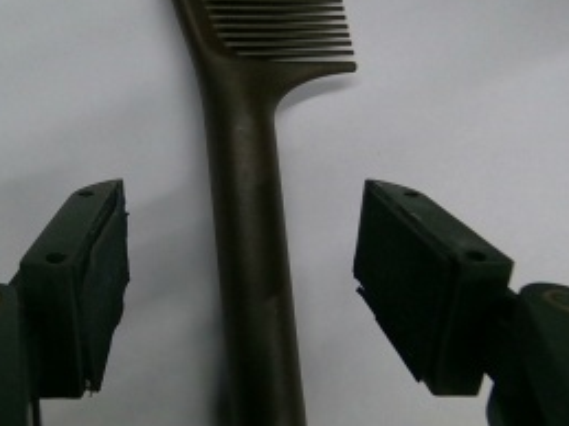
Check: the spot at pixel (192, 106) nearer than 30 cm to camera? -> Yes.
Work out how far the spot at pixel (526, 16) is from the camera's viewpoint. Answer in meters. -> In this image, the depth of the spot at pixel (526, 16) is roughly 0.164 m.
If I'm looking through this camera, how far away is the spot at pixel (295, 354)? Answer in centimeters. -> The range from the camera to the spot at pixel (295, 354) is 12.5 cm.
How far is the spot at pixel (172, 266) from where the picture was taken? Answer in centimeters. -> The depth of the spot at pixel (172, 266) is 13.1 cm.
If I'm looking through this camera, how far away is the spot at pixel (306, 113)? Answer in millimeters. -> The z-distance from the camera to the spot at pixel (306, 113) is 143 mm.
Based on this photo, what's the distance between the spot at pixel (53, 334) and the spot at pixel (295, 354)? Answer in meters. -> Measured in 3D, the distance from the spot at pixel (53, 334) to the spot at pixel (295, 354) is 0.070 m.
